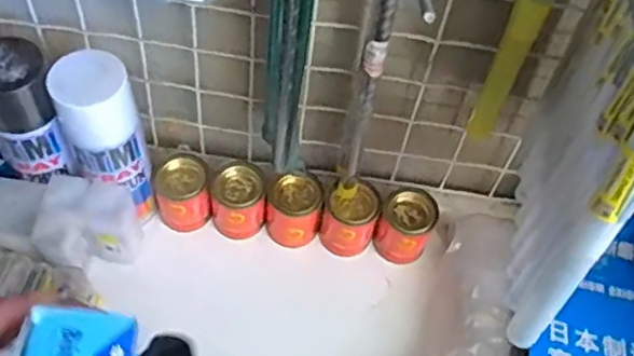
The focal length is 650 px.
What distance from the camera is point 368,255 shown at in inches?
27.05

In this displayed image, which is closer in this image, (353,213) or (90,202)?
(90,202)

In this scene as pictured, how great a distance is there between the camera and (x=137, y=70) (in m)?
0.614

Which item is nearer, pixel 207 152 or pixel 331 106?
pixel 331 106

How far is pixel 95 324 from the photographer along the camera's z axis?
0.322m

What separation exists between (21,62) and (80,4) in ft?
0.238

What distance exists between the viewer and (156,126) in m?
0.689

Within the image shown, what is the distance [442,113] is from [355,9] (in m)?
0.149

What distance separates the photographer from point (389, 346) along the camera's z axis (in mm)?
627

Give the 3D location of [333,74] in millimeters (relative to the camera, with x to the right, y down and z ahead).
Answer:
(15, -95, 596)

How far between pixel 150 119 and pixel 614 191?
18.52 inches

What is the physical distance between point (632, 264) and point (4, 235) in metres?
0.599

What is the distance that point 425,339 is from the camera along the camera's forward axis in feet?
2.055

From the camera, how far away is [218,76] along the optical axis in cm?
60.6

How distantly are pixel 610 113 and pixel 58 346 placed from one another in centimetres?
31.5

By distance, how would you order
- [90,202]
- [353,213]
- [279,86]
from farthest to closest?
1. [353,213]
2. [90,202]
3. [279,86]

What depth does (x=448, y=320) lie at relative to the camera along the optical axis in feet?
2.045

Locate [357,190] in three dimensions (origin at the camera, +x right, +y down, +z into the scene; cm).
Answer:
(4.0, 1.2, 63.9)

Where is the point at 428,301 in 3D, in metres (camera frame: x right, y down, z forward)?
(0.112, 0.123, 0.645)

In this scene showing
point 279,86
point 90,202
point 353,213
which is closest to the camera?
point 279,86

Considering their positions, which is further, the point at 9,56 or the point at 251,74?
the point at 251,74

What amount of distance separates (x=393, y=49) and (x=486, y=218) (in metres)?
0.215

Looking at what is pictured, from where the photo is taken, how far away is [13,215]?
0.584m
